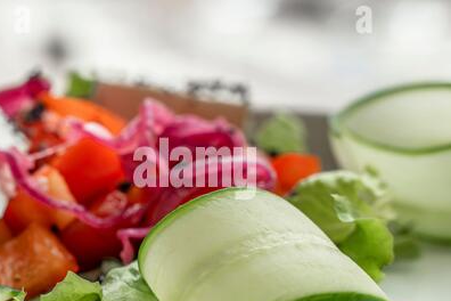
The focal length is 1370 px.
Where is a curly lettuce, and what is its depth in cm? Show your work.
Location: (351, 216)
Opposite edges: (313, 176), (392, 260)
Size in the image = sqrt((392 - 313)^2 + (260 - 176)^2) = 115 px
Real size: about 3.1 cm
Depth = focal length * real size / size in the image = 1370 * 3.1 / 115 = 36.9 cm
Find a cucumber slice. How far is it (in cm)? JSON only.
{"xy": [260, 275], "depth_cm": 29.1}
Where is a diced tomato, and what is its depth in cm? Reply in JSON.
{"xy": [25, 261], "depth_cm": 35.9}
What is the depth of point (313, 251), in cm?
30.0
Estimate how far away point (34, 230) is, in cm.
36.7
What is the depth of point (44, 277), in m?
0.355
